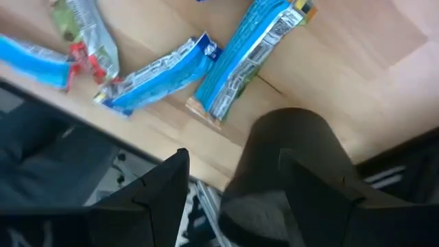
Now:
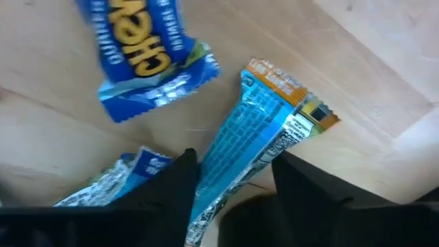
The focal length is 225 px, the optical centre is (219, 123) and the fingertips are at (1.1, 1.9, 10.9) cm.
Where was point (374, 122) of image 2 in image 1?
[369, 42]
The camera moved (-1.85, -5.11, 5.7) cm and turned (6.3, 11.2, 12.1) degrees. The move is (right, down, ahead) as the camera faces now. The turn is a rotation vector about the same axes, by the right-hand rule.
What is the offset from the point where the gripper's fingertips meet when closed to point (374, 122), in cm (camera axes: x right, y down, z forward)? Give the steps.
Match in image 1: (369, 42)
Lens distortion: small
Without the rotation = (369, 42) rotated by (-6.3, -11.2, -12.1) degrees = (294, 54)
Disparity in x = 294 − 374 = -80 px
Pixels from centre = 294 − 219 = 75 px
Depth = (focal length × move right − pixels from centre × move ahead) / disparity = (225 × (-1.85) − 75 × 5.7) / (-80) = (-416.25 − 427.5) / (-80) = -843.75 / (-80) = 10.5 cm
Right of the camera = (x − centre x) × depth / focal length = (374 − 219) × 10.5 / 225 = 7.2 cm
Down from the camera = (y − centre y) × depth / focal length = (122 − 123) × 10.5 / 225 = 0.0 cm
From the fingertips = (right, down, depth) − fingertips = (7.2, 0.0, 10.5) − (1.1, 1.9, 10.9) = (6.1, -1.9, -0.4) cm
Would closing now pinch that exact spot? no
